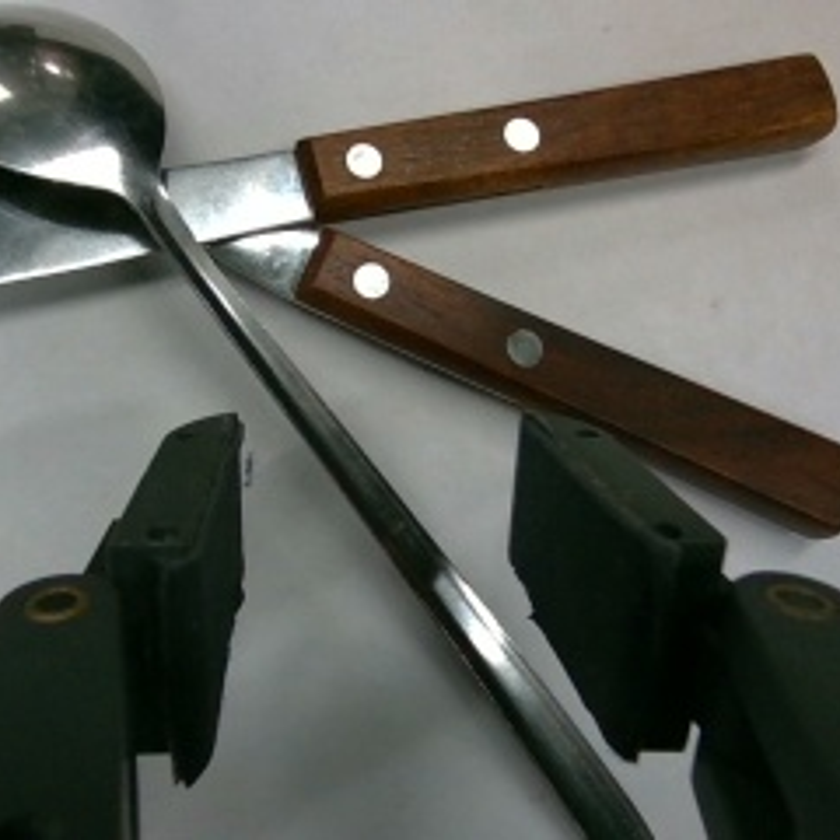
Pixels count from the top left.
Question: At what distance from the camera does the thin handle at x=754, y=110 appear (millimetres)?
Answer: 132 mm

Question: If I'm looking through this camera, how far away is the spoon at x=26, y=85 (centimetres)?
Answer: 11.6 cm

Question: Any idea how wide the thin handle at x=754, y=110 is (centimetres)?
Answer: 1.4 cm

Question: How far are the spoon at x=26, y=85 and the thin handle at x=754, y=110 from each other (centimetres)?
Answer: 12.3 cm

